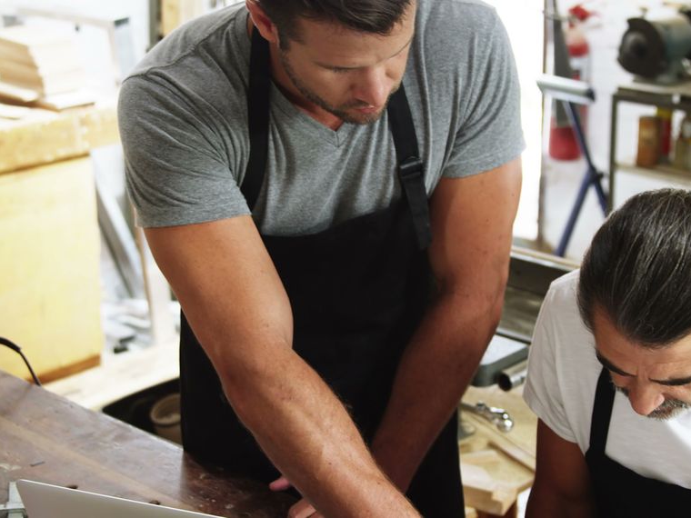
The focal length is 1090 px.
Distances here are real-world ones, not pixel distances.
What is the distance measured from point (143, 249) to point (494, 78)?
2.16 meters

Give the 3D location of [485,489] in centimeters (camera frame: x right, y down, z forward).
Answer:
(29, 47, 222)

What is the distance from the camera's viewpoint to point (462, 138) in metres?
1.79

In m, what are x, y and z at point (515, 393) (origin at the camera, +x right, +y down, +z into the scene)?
(0.40, 0.32, 2.57)

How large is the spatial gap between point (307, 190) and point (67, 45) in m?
2.01

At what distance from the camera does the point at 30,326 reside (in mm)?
3459

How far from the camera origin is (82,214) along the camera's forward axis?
3.47 metres

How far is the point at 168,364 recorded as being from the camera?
12.0ft

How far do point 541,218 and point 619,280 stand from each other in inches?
150

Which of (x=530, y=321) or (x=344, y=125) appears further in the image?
(x=530, y=321)

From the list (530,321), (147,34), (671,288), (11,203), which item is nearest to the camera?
(671,288)

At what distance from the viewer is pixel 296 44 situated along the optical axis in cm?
150

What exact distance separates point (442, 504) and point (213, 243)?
30.1 inches

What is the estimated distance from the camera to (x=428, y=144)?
1772 mm

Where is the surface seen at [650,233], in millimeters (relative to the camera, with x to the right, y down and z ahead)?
(418, -36, 1492)

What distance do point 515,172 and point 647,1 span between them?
10.2 ft

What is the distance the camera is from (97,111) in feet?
11.0

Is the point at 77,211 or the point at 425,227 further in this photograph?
the point at 77,211

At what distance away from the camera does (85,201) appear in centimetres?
345

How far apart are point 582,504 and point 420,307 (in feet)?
1.46

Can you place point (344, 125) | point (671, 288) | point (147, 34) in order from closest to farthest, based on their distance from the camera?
point (671, 288) → point (344, 125) → point (147, 34)

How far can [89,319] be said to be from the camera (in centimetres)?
361

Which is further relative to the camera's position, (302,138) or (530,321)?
(530,321)
